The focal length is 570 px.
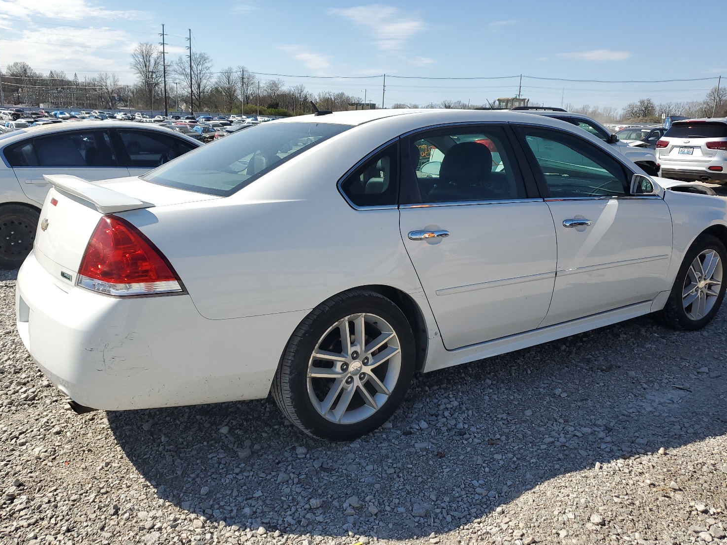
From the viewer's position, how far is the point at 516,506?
97.2 inches

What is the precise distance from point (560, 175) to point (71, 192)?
9.13ft

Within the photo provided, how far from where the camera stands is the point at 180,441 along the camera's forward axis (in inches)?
114

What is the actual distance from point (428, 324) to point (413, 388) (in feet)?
2.20

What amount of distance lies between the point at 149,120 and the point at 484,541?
228ft

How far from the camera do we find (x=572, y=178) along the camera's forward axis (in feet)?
12.1

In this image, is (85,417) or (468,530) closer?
(468,530)

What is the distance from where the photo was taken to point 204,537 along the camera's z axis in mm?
2246

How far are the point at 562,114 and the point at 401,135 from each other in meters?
8.13

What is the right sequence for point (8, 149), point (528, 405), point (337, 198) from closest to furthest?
point (337, 198) → point (528, 405) → point (8, 149)

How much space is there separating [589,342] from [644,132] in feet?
77.5

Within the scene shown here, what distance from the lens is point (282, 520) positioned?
2.37 metres

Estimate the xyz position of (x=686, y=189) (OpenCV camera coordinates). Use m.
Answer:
(2.78, -0.71, 4.97)

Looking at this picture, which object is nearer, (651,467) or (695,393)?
(651,467)

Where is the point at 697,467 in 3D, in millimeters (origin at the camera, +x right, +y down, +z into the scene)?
(1594, 932, 2761)

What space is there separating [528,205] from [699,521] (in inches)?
68.3

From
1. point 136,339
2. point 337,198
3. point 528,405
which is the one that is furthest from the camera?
point 528,405

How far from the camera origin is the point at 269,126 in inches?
140

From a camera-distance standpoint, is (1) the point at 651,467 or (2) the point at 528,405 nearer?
(1) the point at 651,467

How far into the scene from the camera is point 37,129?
634 centimetres

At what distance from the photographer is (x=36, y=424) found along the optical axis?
9.83 ft

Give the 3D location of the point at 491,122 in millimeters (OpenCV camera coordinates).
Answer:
(756, -892, 3403)

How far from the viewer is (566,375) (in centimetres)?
374
